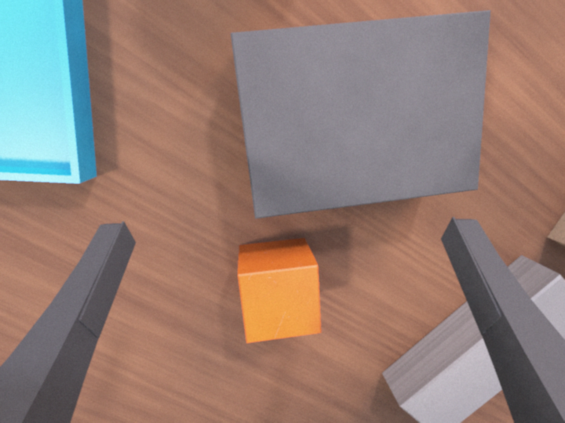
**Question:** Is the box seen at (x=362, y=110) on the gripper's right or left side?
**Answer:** right

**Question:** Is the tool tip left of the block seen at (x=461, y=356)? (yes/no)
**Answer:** yes

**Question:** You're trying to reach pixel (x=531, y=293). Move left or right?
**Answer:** right

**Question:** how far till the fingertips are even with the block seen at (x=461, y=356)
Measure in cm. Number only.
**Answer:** 1.6

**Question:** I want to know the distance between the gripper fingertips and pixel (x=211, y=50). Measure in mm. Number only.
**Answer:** 144

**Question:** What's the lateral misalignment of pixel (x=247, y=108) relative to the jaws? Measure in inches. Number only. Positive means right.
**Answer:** -0.7

